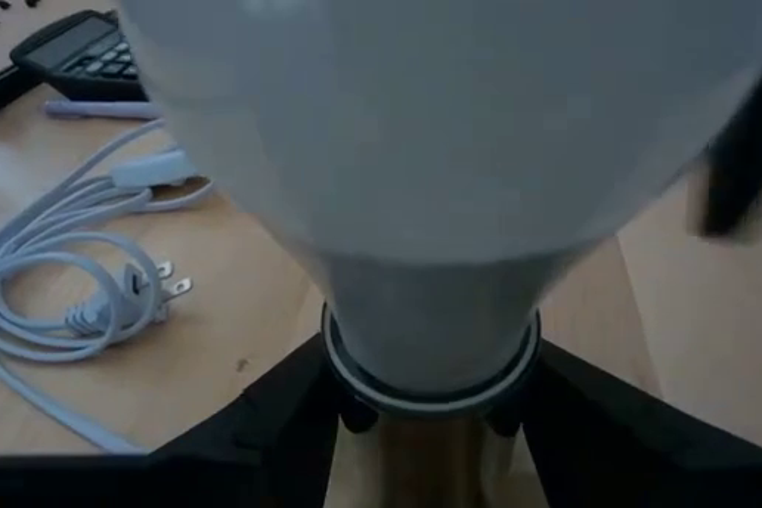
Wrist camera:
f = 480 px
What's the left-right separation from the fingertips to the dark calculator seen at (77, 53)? Roughly 10.1 inches to the left for the dark calculator seen at (77, 53).
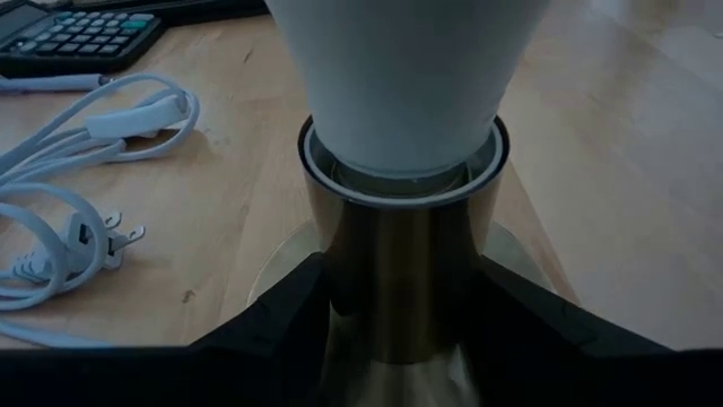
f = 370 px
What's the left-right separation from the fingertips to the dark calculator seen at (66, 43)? Roughly 11.1 inches to the left for the dark calculator seen at (66, 43).
